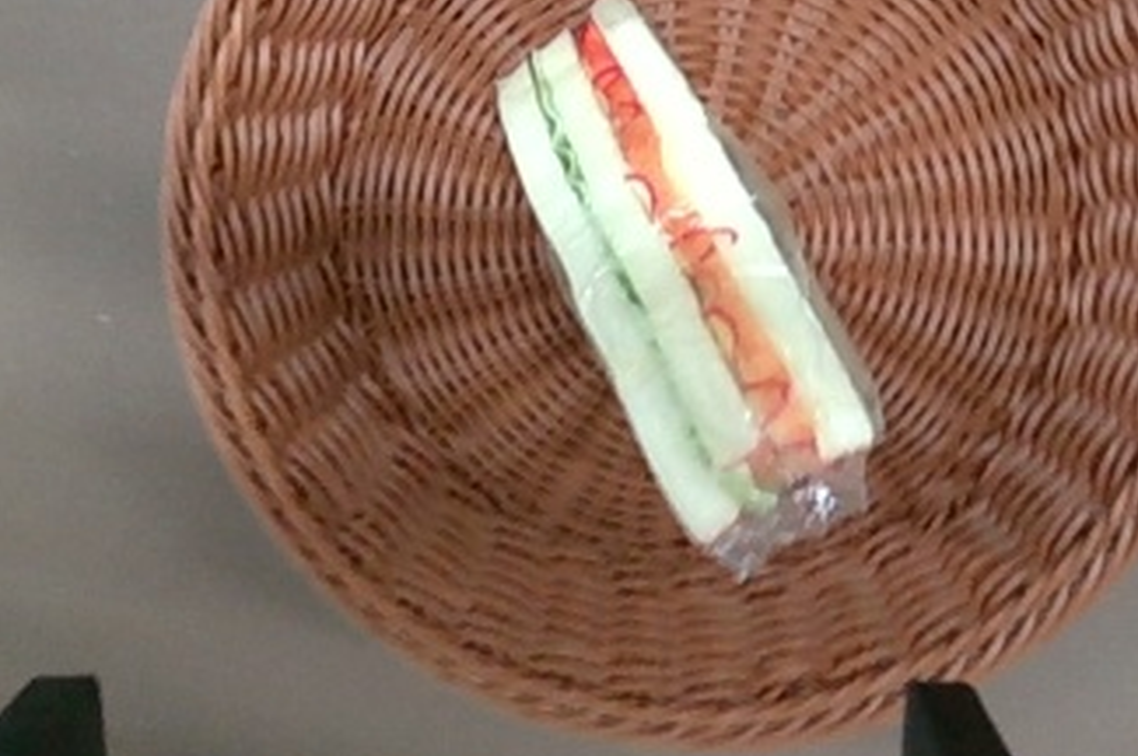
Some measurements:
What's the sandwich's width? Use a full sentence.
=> Measured across, the sandwich comes to 5.3 cm.
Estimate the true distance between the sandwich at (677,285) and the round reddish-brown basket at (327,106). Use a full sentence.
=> The estimated distance from the round reddish-brown basket to the sandwich is 13.6 cm.
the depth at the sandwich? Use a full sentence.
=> The sandwich appears at a camera distance of 31.4 cm.
